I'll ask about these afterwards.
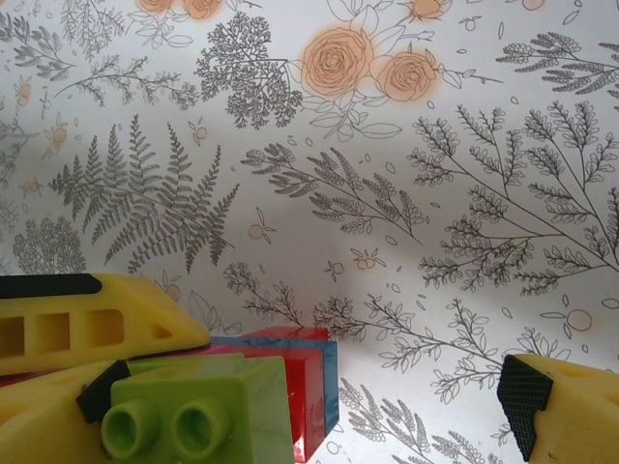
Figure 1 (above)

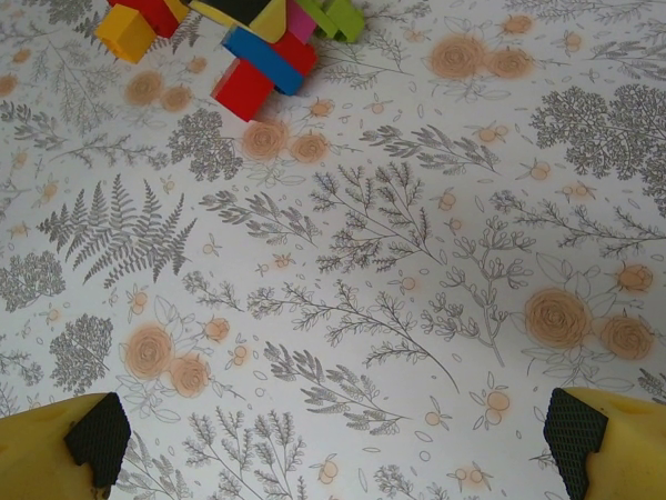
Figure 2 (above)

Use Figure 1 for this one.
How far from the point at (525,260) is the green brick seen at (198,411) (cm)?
15.3 centimeters.
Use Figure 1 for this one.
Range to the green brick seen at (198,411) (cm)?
7.4 centimeters.
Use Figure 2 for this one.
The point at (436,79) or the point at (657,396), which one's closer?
The point at (657,396).
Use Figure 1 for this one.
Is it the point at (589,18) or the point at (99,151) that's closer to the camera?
The point at (589,18).
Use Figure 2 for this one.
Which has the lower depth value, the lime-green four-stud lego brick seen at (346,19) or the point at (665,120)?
The point at (665,120).
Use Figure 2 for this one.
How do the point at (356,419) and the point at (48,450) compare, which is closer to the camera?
The point at (48,450).
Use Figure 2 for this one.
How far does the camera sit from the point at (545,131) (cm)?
32.0 centimeters.
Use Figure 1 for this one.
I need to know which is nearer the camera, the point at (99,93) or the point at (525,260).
The point at (525,260).
